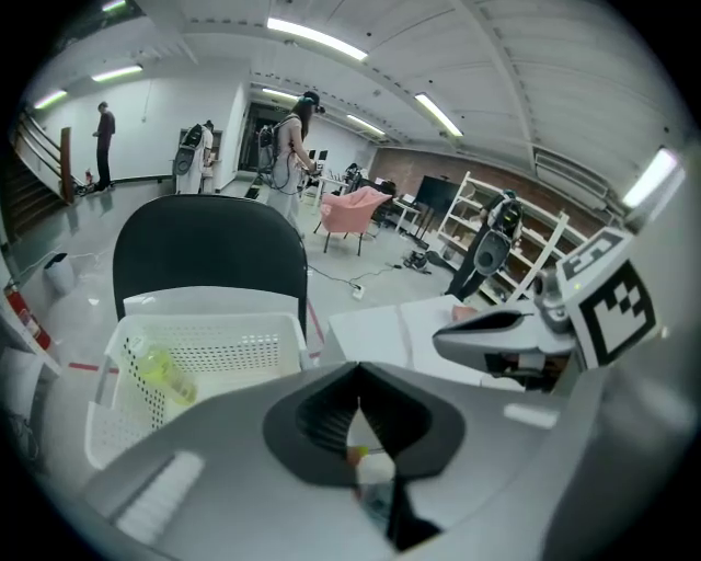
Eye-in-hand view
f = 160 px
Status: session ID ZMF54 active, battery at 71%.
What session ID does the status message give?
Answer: ZMF54
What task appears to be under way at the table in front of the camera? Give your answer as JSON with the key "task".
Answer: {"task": "using grippers to handle small items, probably sorting them into a basket"}
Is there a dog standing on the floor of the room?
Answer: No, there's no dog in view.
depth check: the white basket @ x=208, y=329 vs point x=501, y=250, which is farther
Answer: Point x=501, y=250
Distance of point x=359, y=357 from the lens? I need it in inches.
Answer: 19.1 inches
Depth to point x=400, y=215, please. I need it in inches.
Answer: 180.2 inches
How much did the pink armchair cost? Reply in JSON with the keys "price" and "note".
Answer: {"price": null, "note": "The photo can't show what the chair cost."}
